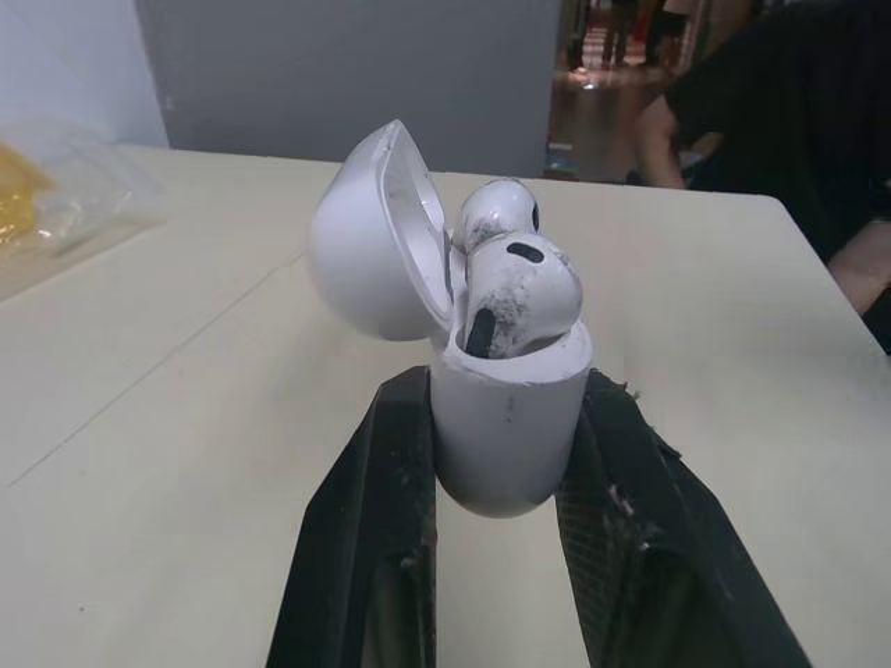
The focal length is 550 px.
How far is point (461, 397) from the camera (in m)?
0.067
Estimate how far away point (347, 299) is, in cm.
6.6
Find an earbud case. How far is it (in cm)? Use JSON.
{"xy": [384, 263], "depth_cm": 6.2}
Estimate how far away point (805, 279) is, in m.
0.375
